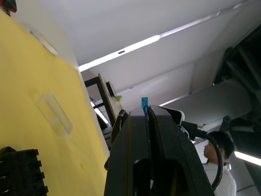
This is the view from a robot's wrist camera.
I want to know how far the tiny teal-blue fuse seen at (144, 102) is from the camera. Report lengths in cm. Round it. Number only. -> 10
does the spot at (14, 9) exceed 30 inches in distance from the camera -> no
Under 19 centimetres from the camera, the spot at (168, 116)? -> yes
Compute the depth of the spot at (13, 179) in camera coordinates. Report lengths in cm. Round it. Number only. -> 16
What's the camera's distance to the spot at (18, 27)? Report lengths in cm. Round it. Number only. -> 35
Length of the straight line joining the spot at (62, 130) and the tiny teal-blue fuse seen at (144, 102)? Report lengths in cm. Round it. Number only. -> 27
